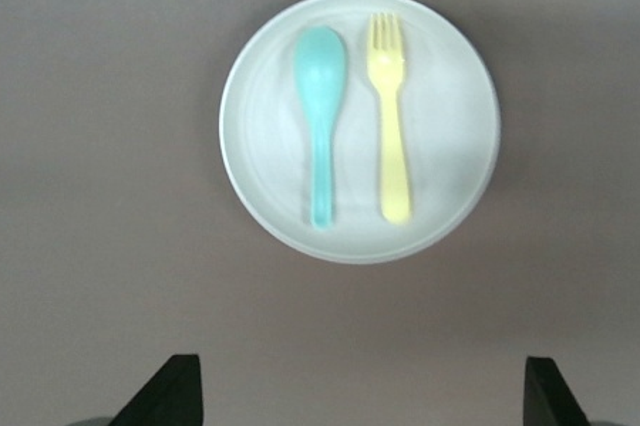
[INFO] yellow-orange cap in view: no
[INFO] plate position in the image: [357, 125]
